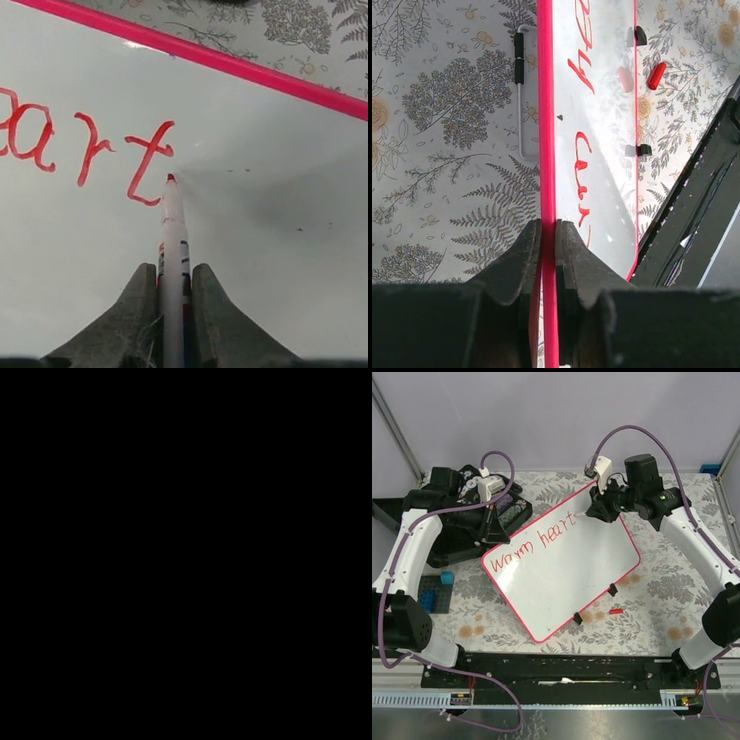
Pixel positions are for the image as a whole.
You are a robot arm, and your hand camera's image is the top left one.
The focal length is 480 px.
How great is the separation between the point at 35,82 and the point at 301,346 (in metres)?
0.168

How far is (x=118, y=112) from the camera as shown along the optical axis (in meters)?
0.194

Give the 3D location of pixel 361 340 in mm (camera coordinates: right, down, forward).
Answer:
(81, 71, 214)

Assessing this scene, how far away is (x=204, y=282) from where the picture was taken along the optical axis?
11.8 centimetres

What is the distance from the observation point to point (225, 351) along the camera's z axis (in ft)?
0.254

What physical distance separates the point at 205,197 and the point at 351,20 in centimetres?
31.5

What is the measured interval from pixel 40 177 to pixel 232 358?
0.534 ft

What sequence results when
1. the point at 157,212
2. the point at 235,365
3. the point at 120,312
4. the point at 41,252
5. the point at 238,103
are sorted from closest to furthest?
the point at 235,365
the point at 120,312
the point at 238,103
the point at 157,212
the point at 41,252

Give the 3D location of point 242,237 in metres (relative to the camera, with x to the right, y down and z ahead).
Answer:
(0.025, 0.023, 0.206)

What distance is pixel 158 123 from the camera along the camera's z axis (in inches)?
7.55

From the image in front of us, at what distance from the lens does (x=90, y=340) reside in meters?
0.083

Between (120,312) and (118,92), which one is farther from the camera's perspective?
(118,92)

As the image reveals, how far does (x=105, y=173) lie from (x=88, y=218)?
2.7 centimetres

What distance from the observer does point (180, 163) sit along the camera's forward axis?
197mm

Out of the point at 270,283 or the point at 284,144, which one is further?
the point at 270,283

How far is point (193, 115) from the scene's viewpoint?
0.187m

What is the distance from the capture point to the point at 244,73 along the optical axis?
17.6 cm
